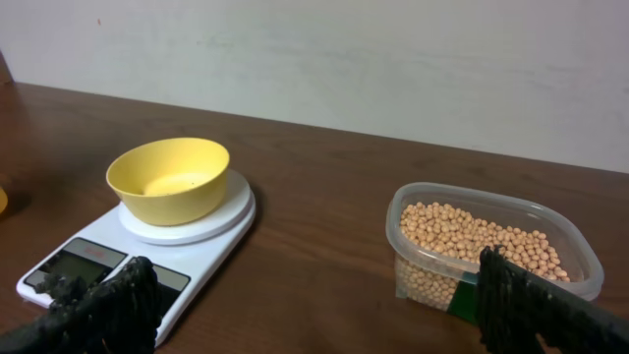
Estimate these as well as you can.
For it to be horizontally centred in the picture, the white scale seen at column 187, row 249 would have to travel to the right.
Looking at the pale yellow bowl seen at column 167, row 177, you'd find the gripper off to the right in this shot.
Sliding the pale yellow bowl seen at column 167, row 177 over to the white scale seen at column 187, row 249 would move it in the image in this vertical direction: down.
